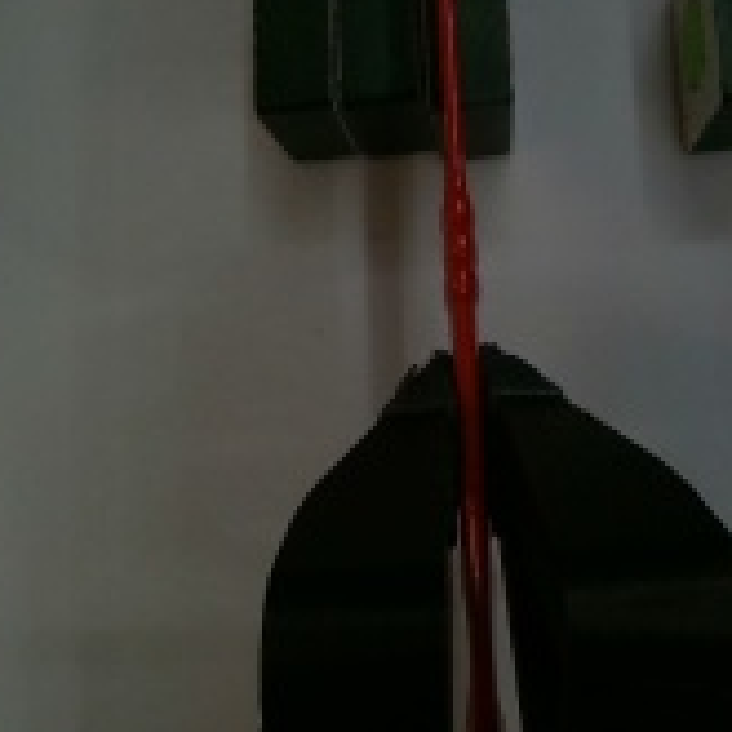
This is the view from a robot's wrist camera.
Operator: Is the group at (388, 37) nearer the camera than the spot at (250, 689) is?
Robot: yes
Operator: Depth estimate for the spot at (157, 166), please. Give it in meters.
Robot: Maybe 0.221 m.
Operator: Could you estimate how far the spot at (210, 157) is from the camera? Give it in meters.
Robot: The spot at (210, 157) sits about 0.218 m away.
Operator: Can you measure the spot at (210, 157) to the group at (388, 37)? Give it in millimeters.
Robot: The distance is about 72 mm.
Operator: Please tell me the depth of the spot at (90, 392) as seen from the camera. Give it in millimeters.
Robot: It's about 222 mm away.
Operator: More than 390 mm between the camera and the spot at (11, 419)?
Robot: no
